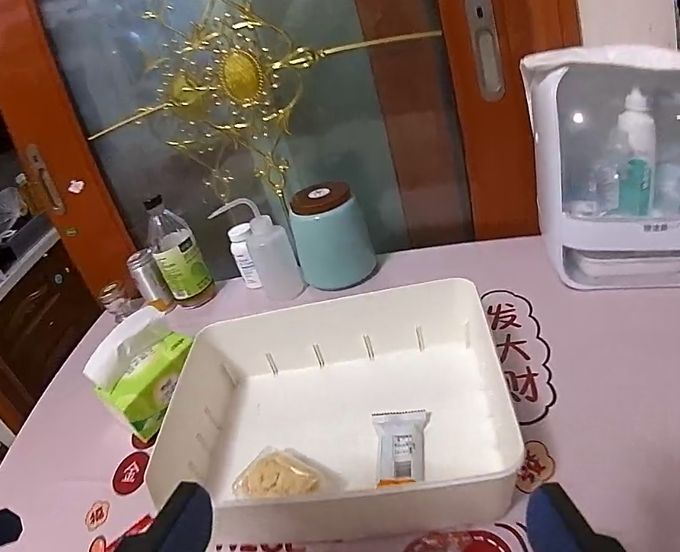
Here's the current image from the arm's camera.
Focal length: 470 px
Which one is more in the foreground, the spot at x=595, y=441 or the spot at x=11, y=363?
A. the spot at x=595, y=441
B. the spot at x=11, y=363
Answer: A.
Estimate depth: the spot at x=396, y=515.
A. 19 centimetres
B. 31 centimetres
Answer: B.
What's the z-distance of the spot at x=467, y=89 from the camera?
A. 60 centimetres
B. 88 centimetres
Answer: A.
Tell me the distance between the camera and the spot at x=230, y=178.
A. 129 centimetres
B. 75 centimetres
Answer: B.
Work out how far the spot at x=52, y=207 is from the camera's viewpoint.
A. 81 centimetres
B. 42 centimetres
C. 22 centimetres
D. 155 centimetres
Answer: A.
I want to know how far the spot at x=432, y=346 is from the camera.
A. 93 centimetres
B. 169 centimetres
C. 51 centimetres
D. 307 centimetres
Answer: C.
